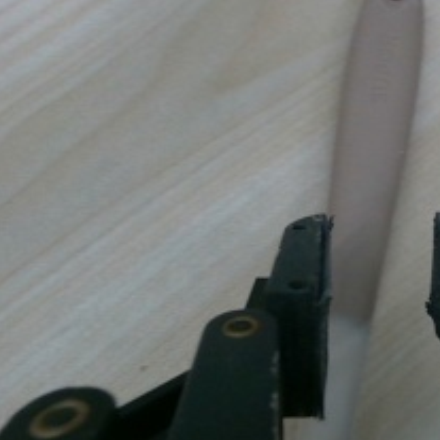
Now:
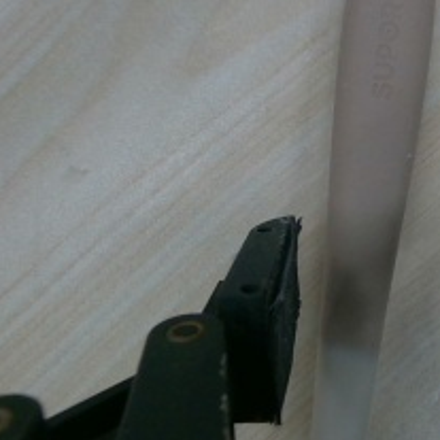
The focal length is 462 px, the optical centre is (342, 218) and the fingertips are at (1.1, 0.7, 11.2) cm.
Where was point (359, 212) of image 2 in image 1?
[357, 200]
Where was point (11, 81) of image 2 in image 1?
[69, 88]
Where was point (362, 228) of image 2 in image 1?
[359, 213]
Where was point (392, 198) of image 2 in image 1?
[385, 187]
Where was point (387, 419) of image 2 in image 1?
[378, 419]
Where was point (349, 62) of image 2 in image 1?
[352, 79]
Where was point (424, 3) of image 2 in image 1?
[415, 37]
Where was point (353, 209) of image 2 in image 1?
[349, 196]
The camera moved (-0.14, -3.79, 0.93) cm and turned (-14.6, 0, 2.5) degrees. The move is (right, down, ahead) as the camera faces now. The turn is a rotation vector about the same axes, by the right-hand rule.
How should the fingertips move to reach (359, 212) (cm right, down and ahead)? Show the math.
In image 1: (357, 200)
Lens distortion: small
With the camera's turn undone = (357, 200) rotated by (14.6, 0, -2.5) degrees = (354, 78)
Parallax in y = 78 − 212 = -134 px
Pixels from centre = 78 − 218 = -140 px
Depth = (focal length × move down − pixels from centre × move ahead) ÷ parallax = (462 × (-3.79) − (-140) × 0.93) ÷ (-134) = (-1750.98 − (-130.2)) ÷ (-134) = -1620.78 ÷ (-134) = 12.1 cm
Right of the camera = (x − centre x) × depth ÷ focal length = (359 − 342) × 12.1 ÷ 462 = 0.4 cm
Down from the camera = (y − centre y) × depth ÷ focal length = (212 − 218) × 12.1 ÷ 462 = -0.2 cm
Offset = (right, down, depth) − fingertips = (0.4, -0.2, 12.1) − (1.1, 0.7, 11.2) = (-0.7, -0.9, 0.9) cm
If I closed now, would that point be between the fingertips? maybe
